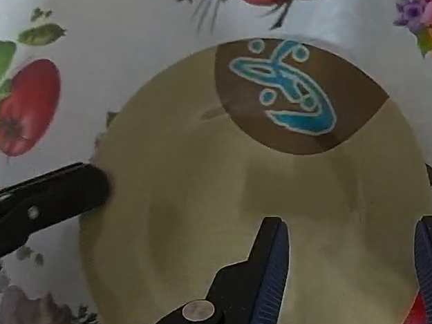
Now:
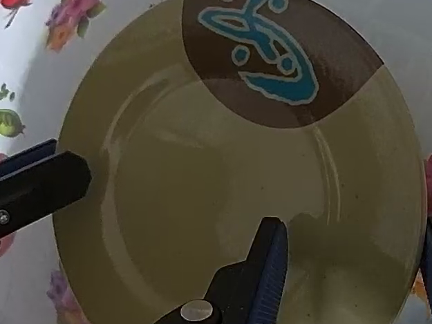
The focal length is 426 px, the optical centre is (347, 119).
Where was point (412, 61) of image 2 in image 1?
out of view
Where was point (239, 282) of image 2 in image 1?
on the gripper
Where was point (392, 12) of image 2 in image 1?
out of view
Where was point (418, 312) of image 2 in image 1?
out of view
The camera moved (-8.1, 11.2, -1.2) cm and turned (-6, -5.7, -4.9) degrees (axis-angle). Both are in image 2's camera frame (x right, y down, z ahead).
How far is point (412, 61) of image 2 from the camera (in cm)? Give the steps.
Same point in image 1: out of view, so can't triangulate
Estimated depth ≈ 17.0 cm
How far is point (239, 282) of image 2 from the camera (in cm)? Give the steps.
Same point in image 1: it moves with the camera, so can't triangulate
Estimated depth ≈ 8.8 cm
